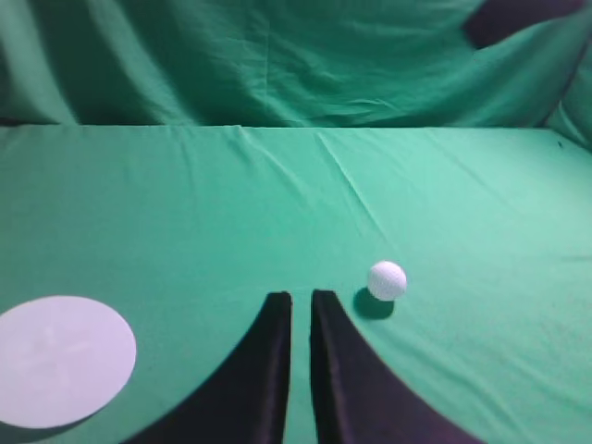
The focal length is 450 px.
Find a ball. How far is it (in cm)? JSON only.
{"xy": [387, 280], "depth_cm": 45.2}
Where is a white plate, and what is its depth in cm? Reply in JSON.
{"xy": [57, 362], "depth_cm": 35.5}
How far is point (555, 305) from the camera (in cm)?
51.1
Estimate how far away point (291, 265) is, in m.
0.496
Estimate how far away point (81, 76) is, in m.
0.642
